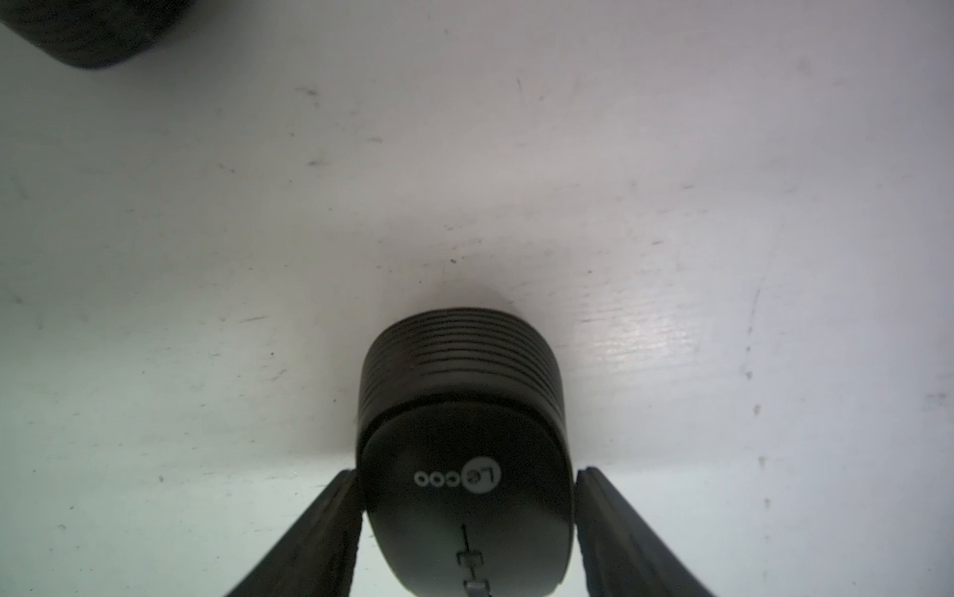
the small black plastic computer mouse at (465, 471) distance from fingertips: 0.020 m.
